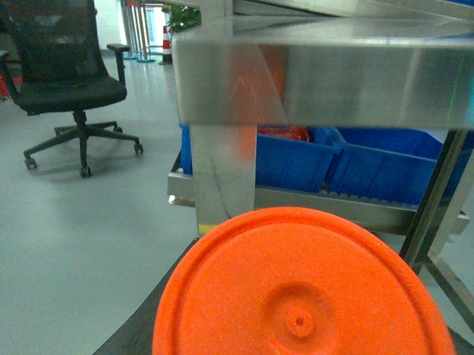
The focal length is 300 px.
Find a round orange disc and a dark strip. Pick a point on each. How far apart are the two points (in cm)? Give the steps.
Round orange disc: pixel (304, 289), depth ≈ 7.4 cm
Dark strip: pixel (144, 322), depth ≈ 7.0 cm
Difference across the image ≈ 3.9 cm
Depth difference = 7.4 - 7.0 = 0.4 cm
Straight-line distance = √(difference across the image² + depth difference²) = √(3.9² + 0.4²) = 3.9 cm
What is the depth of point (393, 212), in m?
0.95
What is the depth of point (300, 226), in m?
0.07
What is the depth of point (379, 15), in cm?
65.9
